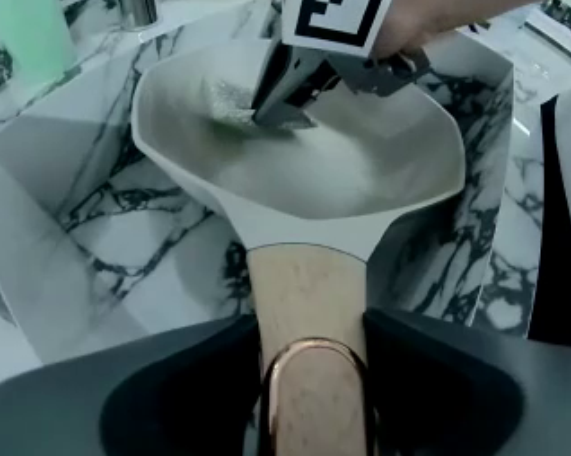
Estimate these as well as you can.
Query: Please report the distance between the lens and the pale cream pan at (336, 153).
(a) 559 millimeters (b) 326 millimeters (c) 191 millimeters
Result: b
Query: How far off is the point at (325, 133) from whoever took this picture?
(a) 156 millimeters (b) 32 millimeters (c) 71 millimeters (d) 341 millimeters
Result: d
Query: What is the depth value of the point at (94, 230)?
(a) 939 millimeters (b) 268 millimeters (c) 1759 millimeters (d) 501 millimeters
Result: b
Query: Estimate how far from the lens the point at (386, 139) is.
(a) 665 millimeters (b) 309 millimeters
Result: b
